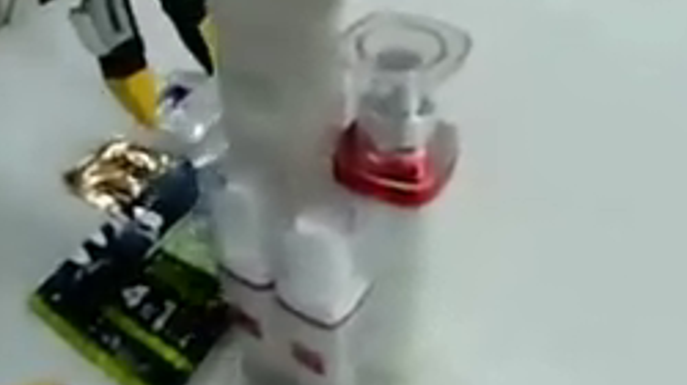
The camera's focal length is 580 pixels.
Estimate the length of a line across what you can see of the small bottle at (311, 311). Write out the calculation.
Real size ≈ 3.1 cm
Opposite edges: (274, 309), (362, 316)
Apparent size = √((362 − 274)² + (316 − 309)²) = 88 px
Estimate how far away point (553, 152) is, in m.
0.394
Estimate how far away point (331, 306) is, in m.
0.185
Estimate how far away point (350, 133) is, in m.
0.190
